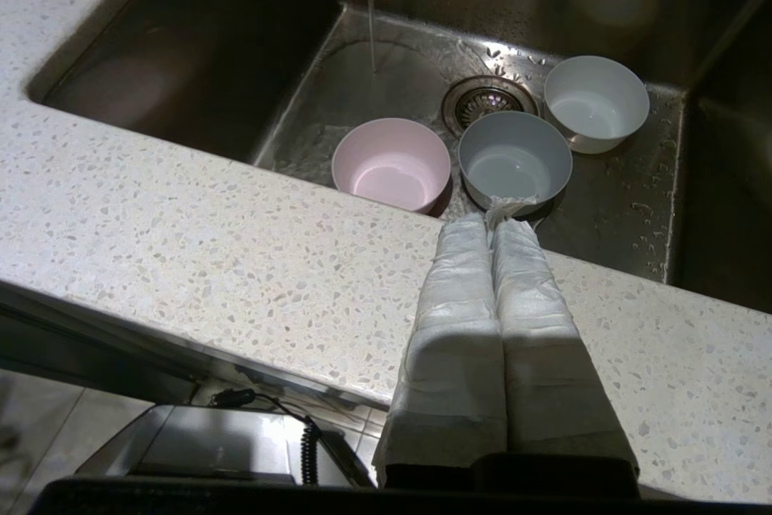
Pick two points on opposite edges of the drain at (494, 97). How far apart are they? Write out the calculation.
Real size ≈ 10.9 cm
Opposite edges: (442, 113), (524, 89)
Apparent size = √((524 − 442)² + (113 − 89)²) = 85 px
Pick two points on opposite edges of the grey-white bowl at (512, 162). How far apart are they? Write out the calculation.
Real size ≈ 12.1 cm
Opposite edges: (458, 152), (570, 173)
Apparent size = √((570 − 458)² + (173 − 152)²) = 114 px
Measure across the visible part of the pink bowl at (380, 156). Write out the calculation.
Real size ≈ 12.4 cm
Opposite edges: (338, 145), (448, 176)
Apparent size = √((448 − 338)² + (176 − 145)²) = 114 px
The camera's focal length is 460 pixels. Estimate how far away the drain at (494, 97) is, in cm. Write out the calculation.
Distance from the camera = focal length × real size ÷ apparent size = 460 × 10.9 ÷ 85 = 59.0 cm
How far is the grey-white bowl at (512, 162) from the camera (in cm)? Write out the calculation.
Distance from the camera = focal length × real size ÷ apparent size = 460 × 12.1 ÷ 114 = 48.8 cm
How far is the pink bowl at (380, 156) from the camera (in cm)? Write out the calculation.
Distance from the camera = focal length × real size ÷ apparent size = 460 × 12.4 ÷ 114 = 50.0 cm
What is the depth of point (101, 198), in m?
0.251
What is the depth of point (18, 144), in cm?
26.3
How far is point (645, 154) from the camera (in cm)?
53.0
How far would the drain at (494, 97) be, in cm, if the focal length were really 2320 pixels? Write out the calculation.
Distance from the camera = focal length × real size ÷ apparent size = 2320 × 10.9 ÷ 85 = 297.5 cm
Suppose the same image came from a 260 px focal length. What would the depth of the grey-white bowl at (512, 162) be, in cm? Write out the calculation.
Distance from the camera = focal length × real size ÷ apparent size = 260 × 12.1 ÷ 114 = 27.6 cm
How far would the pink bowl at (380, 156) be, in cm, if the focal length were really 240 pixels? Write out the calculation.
Distance from the camera = focal length × real size ÷ apparent size = 240 × 12.4 ÷ 114 = 26.1 cm
